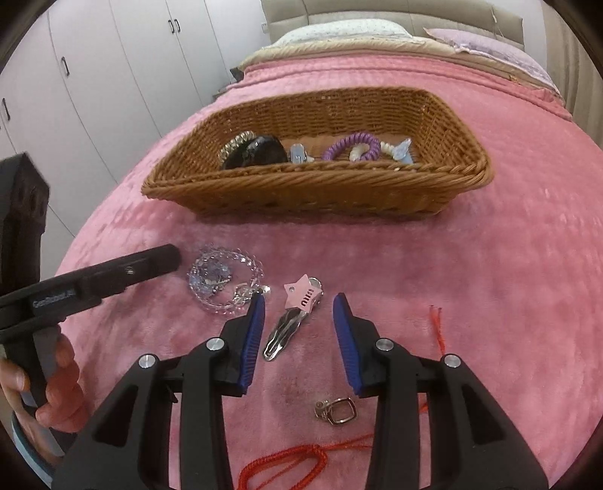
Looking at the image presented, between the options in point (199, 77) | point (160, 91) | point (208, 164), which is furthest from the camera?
point (199, 77)

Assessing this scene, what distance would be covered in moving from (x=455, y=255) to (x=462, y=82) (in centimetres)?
76.5

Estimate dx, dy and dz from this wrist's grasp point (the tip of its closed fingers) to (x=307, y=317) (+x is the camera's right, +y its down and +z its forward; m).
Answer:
(0.003, 0.006, 0.005)

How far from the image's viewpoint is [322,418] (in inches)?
3.74

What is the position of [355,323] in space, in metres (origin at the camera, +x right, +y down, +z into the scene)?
(0.023, 0.033, 0.092)

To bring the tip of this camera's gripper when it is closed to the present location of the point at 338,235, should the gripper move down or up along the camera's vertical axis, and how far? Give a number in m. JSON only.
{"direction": "up", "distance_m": 0.044}

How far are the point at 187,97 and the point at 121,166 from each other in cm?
70.0

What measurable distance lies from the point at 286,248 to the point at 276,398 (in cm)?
10.4

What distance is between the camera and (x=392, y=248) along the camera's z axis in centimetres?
15.2

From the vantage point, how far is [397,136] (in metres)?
0.235

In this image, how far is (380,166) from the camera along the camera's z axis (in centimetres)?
11.7

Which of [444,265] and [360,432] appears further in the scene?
[444,265]

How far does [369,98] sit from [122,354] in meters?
0.357

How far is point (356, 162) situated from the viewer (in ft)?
0.395

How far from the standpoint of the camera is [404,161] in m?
0.170

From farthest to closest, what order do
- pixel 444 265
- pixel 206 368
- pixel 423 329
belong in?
pixel 444 265
pixel 423 329
pixel 206 368

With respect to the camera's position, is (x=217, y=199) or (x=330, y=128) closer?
(x=217, y=199)

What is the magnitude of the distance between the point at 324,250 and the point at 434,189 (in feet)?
0.277

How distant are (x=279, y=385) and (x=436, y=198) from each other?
150 millimetres

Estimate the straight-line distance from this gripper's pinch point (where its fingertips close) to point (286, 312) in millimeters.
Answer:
11

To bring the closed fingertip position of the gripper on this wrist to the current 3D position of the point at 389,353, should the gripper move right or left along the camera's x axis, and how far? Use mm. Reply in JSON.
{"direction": "right", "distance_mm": 30}

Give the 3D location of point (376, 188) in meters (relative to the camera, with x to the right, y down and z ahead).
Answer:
(0.042, -0.031, 0.120)

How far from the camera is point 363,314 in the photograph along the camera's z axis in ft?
0.420

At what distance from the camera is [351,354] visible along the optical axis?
0.078 m

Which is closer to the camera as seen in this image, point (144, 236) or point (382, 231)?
point (382, 231)

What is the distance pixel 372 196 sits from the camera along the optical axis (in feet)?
0.480

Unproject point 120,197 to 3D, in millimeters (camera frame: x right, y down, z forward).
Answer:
(-320, -85, 316)
